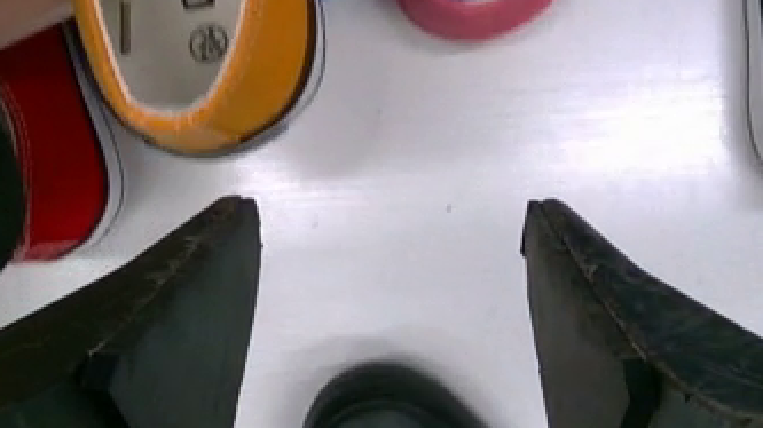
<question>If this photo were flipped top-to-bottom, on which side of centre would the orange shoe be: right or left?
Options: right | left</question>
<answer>left</answer>
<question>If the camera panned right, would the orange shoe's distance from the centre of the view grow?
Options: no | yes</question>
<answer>yes</answer>
